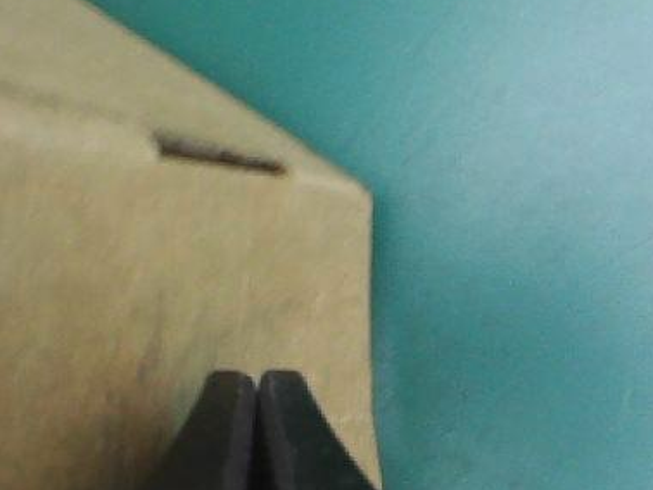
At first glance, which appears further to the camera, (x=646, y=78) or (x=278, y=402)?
(x=646, y=78)

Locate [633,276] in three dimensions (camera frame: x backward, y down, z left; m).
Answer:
(-0.238, 0.008, -0.081)

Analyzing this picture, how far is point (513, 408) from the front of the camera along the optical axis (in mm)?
244

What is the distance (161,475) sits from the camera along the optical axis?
89 millimetres

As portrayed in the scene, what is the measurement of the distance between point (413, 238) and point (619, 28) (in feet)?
0.26

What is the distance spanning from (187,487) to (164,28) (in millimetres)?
209

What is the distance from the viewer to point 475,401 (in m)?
0.25

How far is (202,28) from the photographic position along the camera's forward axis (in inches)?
10.49

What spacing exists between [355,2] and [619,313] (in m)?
0.12

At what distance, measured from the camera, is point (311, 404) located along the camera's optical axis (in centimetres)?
10.8

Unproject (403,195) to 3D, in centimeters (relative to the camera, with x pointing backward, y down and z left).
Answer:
(-25.2, -1.4, -2.2)

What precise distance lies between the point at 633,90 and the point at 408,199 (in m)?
0.07

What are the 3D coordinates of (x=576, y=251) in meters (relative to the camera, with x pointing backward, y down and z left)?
(-0.241, 0.001, -0.067)

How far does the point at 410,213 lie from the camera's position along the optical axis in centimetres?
25.1

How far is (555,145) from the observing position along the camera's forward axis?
9.55 inches

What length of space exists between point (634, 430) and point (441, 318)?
0.186ft

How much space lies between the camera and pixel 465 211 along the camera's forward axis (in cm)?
24.8

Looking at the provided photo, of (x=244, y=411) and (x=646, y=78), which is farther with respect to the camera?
(x=646, y=78)

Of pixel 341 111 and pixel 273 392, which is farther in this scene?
pixel 341 111

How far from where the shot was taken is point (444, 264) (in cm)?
24.9

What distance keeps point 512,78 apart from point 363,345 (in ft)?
0.28
